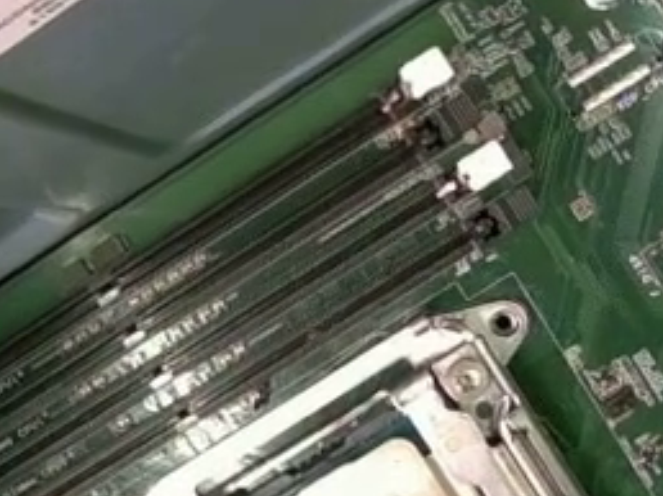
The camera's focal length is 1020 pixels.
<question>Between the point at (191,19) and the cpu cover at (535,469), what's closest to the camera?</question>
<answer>The point at (191,19).</answer>
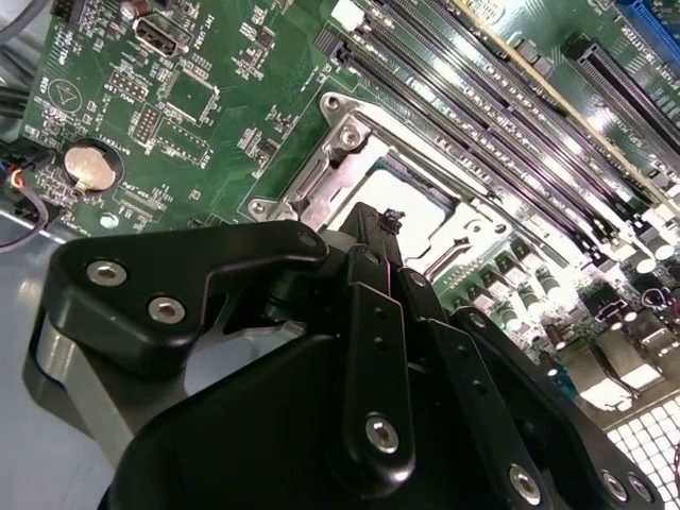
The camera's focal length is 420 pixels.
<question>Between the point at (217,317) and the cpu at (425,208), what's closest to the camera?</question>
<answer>The point at (217,317).</answer>
